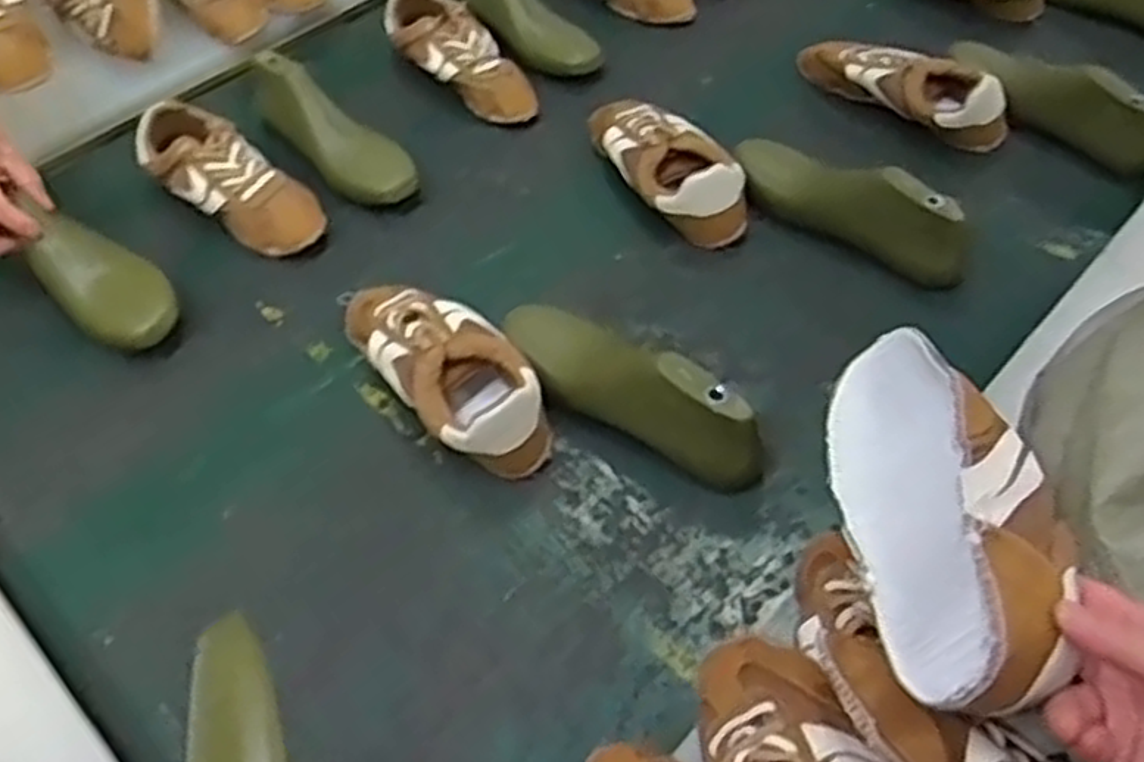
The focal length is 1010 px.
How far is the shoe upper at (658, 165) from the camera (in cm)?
97.3
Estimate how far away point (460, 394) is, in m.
0.78
